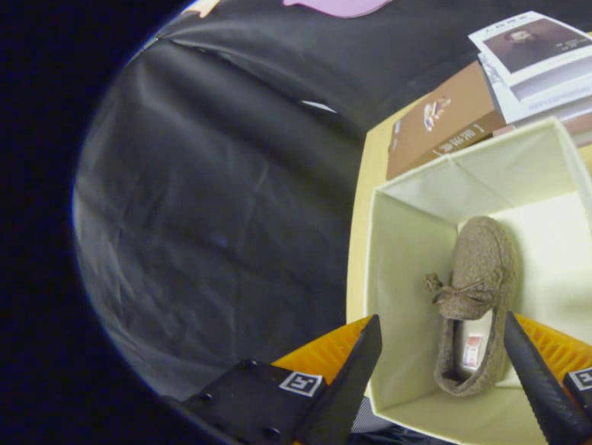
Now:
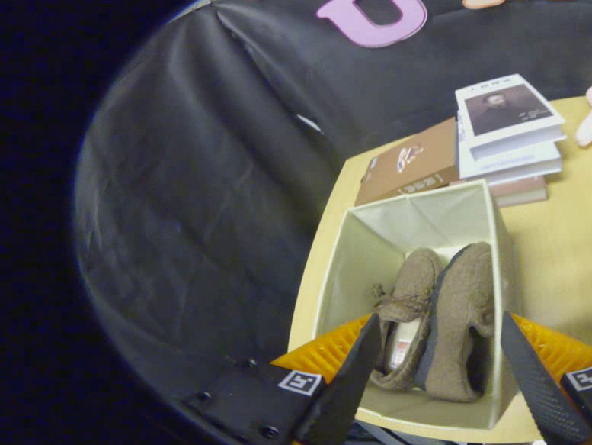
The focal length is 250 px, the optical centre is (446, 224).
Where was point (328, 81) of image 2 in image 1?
[323, 60]
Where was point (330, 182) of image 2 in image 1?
[357, 160]
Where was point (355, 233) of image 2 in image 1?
[391, 213]
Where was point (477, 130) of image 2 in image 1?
[511, 68]
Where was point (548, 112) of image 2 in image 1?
[589, 40]
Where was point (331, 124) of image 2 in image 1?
[341, 101]
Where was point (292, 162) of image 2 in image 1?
[310, 149]
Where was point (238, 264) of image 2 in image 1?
[278, 268]
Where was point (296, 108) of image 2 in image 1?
[299, 95]
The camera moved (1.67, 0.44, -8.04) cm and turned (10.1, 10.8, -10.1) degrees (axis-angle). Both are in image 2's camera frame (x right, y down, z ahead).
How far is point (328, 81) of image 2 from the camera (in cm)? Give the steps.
Match in image 1: (323, 60)
Lens distortion: too large to triangulate
Estimated depth ≈ 64.9 cm
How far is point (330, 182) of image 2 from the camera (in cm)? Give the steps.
Match in image 1: (357, 160)
Lens distortion: too large to triangulate
Estimated depth ≈ 85.3 cm
